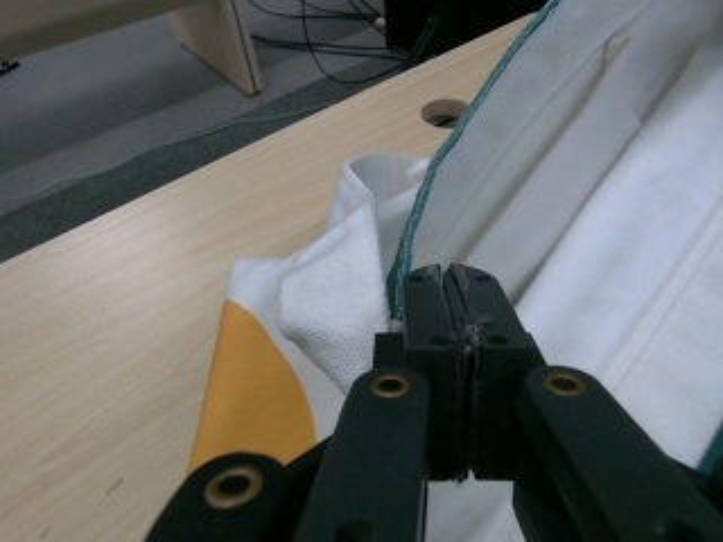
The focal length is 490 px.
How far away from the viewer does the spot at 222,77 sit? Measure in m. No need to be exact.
about 2.08 m
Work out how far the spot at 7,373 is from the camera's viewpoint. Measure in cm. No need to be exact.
about 31 cm
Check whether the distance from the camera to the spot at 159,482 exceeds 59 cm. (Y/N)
N
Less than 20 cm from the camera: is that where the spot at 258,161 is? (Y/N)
N
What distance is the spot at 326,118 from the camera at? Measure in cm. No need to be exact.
about 46 cm
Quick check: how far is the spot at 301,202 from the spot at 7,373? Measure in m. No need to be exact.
about 0.21 m
